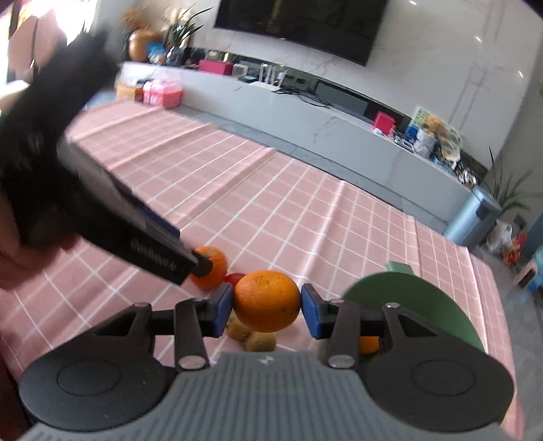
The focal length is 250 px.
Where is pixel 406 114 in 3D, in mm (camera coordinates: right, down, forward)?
(961, -796, 1456)

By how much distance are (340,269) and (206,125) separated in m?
0.461

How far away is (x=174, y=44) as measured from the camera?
165.8 cm

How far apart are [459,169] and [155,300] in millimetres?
1937

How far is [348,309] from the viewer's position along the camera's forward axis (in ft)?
0.299

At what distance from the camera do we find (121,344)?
0.057 meters

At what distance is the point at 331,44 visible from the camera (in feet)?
4.325

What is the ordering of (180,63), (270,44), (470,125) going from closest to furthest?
(470,125) < (270,44) < (180,63)

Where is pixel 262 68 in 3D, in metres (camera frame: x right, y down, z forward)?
(-0.045, -1.209, 1.638)

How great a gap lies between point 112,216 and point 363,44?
5.787ft

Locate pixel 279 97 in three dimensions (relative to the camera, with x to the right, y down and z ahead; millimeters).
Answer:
(74, -869, 1520)

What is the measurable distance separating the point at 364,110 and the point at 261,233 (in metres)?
1.641

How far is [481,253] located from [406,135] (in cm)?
102.2

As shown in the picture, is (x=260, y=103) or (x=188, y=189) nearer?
(x=188, y=189)

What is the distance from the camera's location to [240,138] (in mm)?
556

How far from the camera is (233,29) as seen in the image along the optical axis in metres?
1.465

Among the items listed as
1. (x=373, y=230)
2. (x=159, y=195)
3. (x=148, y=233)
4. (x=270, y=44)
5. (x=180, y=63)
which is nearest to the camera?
(x=148, y=233)

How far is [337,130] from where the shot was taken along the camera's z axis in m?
1.503

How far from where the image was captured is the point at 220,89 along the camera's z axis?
1.633m

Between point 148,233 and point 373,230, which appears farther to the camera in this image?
point 373,230

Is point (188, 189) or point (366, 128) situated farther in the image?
point (366, 128)

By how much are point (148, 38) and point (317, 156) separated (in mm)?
1837

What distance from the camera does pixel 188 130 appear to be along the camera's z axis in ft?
1.731
